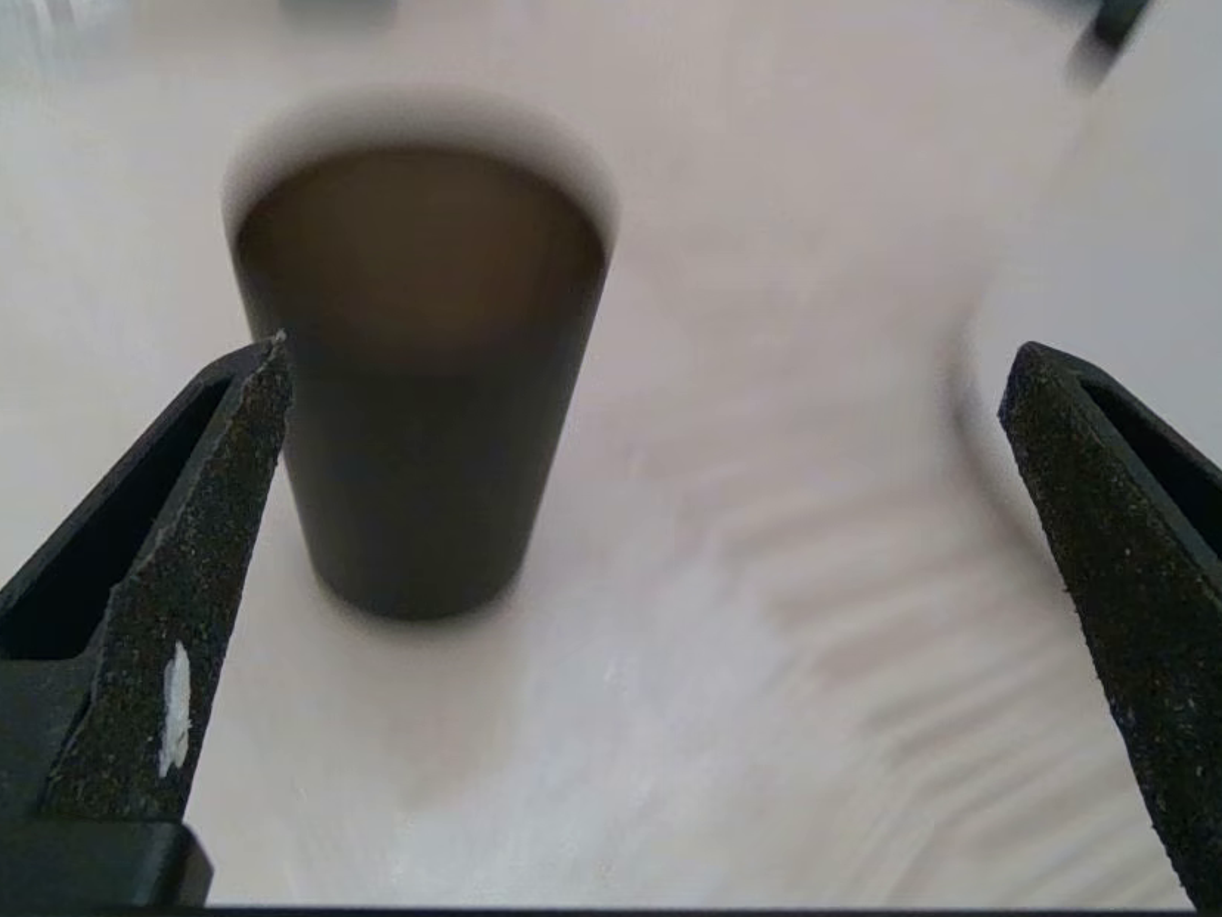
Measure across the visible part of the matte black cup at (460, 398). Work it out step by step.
Actual size ≈ 12.2 cm
Edges: (391, 131), (508, 585)
Apparent size = √((508 − 391)² + (585 − 131)²) = 469 px
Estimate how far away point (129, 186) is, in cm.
38.3
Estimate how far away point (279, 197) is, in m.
0.20
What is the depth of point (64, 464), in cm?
28.6
